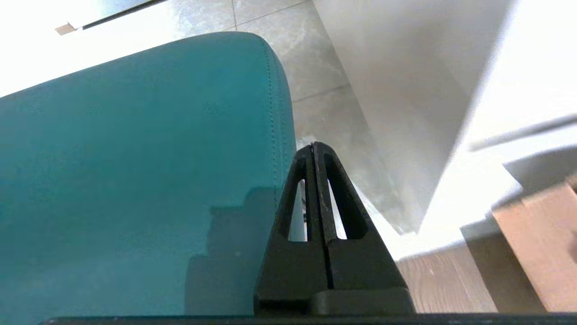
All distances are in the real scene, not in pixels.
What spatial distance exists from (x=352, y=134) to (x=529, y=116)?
60.2cm

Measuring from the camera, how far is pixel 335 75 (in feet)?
3.293

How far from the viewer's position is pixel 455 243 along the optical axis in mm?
667

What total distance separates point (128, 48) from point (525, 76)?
1.597 metres

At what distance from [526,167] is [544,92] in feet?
1.462

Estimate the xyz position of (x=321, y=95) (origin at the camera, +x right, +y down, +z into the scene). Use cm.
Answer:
(11.0, -22.6, 97.6)

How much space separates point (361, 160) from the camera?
830 millimetres

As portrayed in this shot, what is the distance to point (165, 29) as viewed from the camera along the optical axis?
1.410 m

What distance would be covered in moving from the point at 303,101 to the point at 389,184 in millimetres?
404

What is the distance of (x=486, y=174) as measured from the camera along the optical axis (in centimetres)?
60.5

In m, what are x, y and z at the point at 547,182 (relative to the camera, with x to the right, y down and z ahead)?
(0.521, 0.038, 0.574)

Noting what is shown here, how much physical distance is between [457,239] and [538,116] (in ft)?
1.580

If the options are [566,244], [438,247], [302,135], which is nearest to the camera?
[566,244]

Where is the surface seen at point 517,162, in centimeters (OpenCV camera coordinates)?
(48.4, -0.2, 60.5)

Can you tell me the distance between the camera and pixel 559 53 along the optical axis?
0.222 meters

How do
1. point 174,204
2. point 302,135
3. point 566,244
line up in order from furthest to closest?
point 302,135 → point 566,244 → point 174,204

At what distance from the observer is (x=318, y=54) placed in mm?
1069

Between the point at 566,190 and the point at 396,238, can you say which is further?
the point at 396,238

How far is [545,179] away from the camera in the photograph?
577 millimetres

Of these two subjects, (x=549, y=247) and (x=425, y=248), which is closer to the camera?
(x=549, y=247)

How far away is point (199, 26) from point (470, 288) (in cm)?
141.6

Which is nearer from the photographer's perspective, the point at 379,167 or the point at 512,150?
the point at 512,150

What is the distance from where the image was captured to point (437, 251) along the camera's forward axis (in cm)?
67.0
